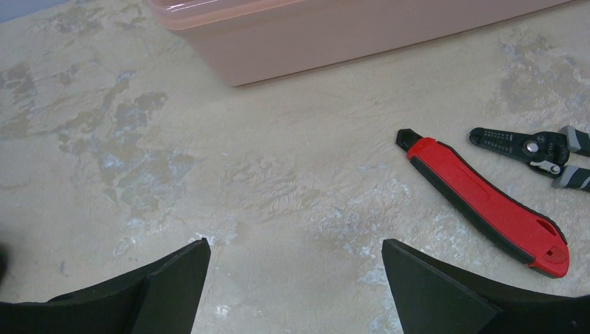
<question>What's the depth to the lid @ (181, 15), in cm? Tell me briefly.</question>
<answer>Looks like 20.4 centimeters.</answer>
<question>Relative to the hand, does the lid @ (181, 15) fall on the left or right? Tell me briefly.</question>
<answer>Going by the photo, left.</answer>
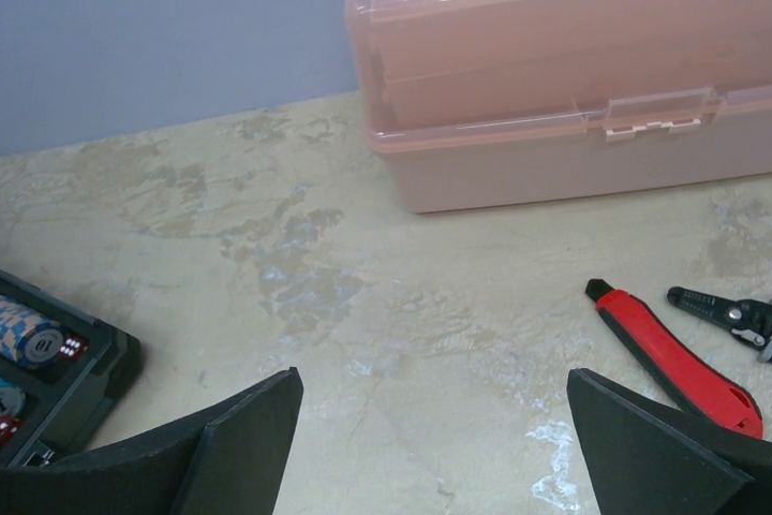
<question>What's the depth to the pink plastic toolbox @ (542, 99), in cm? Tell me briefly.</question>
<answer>Looks like 34.0 centimeters.</answer>
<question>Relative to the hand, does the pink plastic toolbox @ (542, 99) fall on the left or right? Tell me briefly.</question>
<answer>Going by the photo, right.</answer>
